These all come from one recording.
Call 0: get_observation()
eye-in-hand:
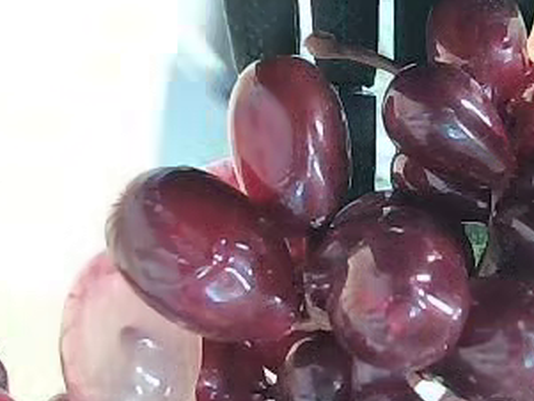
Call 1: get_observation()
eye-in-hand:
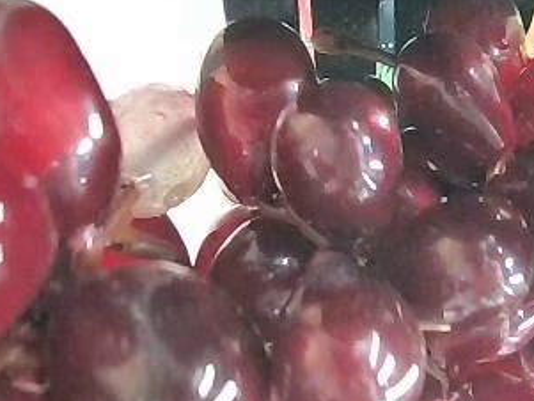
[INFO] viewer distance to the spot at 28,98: 5 cm
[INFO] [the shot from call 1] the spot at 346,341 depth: 6 cm
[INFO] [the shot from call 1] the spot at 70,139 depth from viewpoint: 5 cm
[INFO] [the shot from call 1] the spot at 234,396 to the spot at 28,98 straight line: 3 cm
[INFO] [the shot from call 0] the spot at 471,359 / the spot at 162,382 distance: 4 cm
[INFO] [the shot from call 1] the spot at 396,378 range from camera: 6 cm
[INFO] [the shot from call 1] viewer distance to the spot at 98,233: 6 cm
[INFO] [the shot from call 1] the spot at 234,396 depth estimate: 6 cm
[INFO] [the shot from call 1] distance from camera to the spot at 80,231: 6 cm
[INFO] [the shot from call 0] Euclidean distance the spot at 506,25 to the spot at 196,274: 7 cm
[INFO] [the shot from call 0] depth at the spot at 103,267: 8 cm
